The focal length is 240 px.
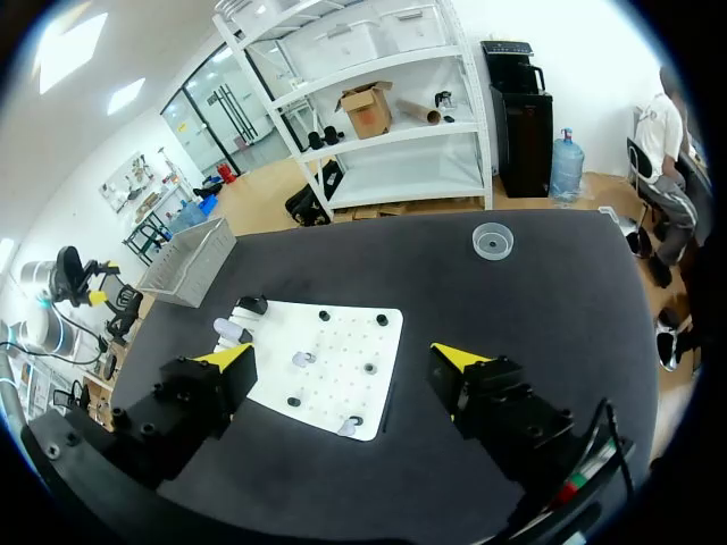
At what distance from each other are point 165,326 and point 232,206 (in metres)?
2.96

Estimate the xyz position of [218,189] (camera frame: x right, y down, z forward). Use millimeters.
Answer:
(-2458, -1426, 3878)

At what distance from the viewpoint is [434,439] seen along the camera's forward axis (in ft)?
0.58

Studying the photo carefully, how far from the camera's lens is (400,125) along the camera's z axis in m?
1.16

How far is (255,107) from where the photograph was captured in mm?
2803

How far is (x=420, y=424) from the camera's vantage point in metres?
0.19

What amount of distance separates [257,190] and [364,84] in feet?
7.15

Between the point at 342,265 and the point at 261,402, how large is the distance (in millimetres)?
239

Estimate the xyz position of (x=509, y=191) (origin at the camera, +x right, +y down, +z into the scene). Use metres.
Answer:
(1.034, -0.477, 1.254)

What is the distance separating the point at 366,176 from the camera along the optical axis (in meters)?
1.77

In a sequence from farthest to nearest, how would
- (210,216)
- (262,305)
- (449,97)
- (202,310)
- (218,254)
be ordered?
(210,216) → (449,97) → (218,254) → (202,310) → (262,305)

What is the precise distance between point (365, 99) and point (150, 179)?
4.10m

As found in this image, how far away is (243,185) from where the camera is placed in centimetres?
341.6

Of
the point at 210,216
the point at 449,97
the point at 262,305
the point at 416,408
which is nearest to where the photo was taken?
the point at 416,408

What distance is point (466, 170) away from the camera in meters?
1.38

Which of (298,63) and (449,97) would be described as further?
(298,63)

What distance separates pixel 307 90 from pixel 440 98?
2.475ft

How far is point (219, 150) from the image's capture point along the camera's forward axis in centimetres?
342.2

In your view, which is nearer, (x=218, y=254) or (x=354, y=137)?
(x=218, y=254)

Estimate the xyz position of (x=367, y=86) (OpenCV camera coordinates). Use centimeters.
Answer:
(10.7, -107.3, 115.4)

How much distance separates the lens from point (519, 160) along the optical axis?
105.7 cm

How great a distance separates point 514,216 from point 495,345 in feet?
0.71

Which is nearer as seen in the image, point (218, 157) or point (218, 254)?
point (218, 254)
